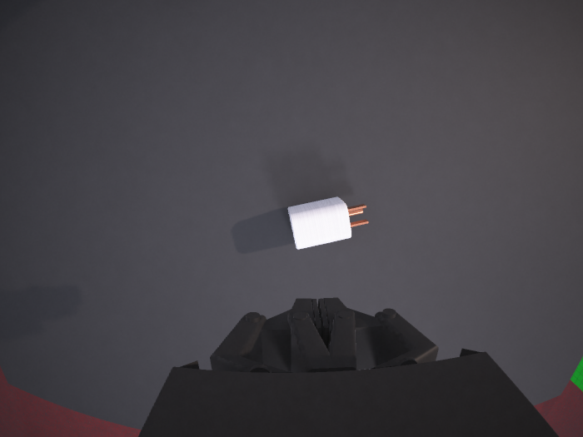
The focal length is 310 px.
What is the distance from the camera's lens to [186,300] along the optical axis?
0.271 metres

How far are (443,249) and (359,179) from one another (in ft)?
0.367

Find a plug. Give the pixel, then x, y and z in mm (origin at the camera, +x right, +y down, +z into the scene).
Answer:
(322,221), at (22, 2, 223)

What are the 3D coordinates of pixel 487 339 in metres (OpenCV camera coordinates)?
(0.243, 0.150, 0.311)

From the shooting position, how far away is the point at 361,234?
26.5 centimetres

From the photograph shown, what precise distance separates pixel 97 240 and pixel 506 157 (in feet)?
1.334

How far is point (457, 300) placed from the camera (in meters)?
0.291

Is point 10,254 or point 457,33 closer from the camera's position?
point 457,33

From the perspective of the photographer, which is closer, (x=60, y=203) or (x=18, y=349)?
(x=60, y=203)

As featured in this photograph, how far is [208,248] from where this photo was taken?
26.0 cm

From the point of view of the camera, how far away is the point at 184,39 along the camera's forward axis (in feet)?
0.706

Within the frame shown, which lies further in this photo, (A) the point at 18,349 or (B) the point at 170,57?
(A) the point at 18,349

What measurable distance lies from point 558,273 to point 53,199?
59.2cm

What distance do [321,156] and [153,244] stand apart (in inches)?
6.43

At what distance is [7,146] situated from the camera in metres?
0.220

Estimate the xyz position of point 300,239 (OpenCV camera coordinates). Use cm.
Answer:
(0.6, 1.5, 22.5)

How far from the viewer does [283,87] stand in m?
0.231

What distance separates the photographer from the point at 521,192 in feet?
0.874
